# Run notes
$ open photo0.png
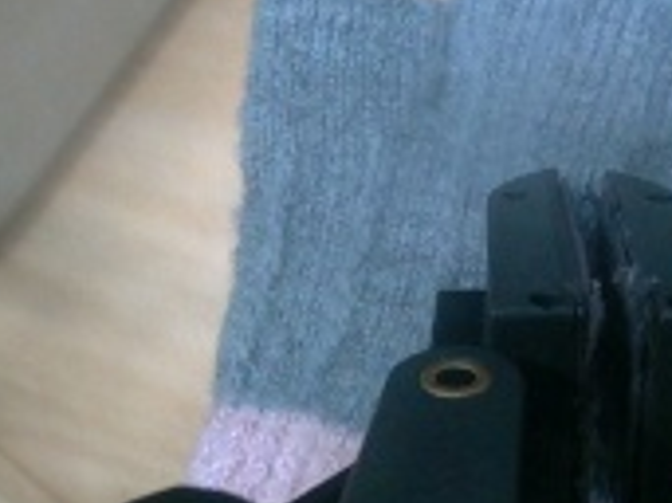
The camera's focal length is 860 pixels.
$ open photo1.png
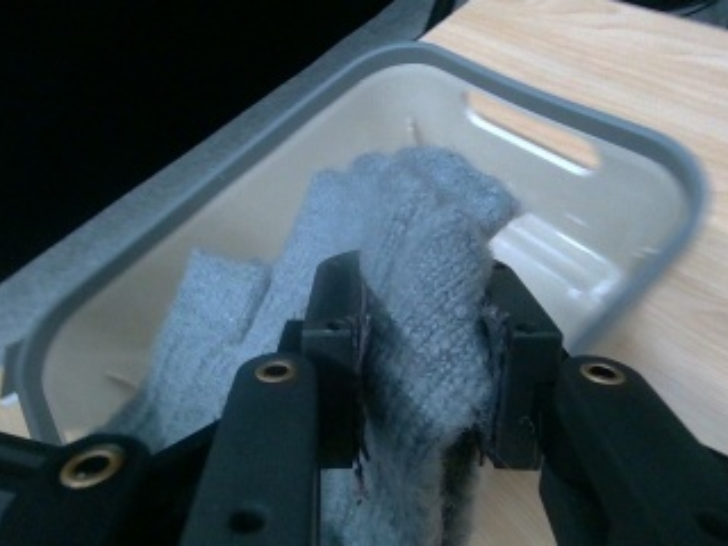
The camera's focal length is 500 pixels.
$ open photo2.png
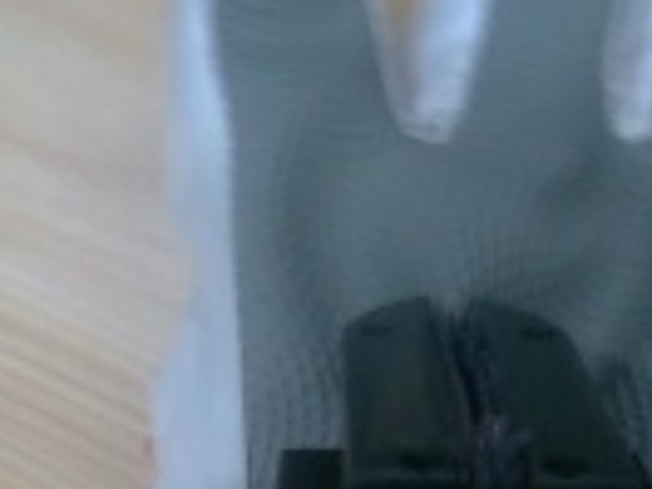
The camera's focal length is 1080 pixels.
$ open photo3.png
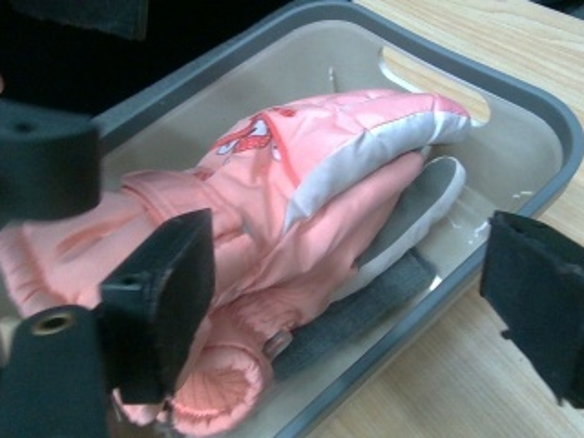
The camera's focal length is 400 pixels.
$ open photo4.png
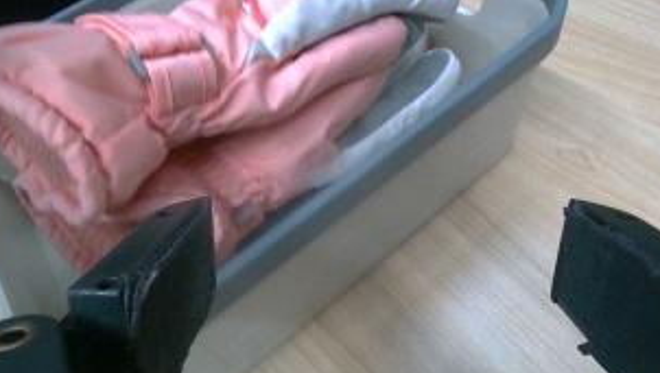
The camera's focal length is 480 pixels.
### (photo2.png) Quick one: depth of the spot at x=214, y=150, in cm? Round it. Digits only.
16

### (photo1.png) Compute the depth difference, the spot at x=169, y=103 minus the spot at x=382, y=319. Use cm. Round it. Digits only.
97

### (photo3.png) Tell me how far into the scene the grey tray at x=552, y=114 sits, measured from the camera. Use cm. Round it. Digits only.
17

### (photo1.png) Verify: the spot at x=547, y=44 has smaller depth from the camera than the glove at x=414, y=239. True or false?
False

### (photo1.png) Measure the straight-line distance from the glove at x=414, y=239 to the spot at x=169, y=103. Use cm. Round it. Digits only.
112

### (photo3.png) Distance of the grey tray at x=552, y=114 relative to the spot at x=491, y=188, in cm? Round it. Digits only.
7

